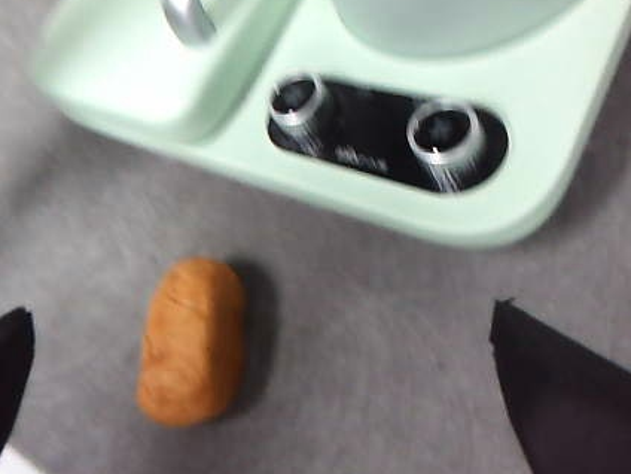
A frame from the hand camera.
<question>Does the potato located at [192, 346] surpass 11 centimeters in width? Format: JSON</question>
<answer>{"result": false}</answer>
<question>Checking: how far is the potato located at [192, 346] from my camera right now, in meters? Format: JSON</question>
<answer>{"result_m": 0.350}</answer>
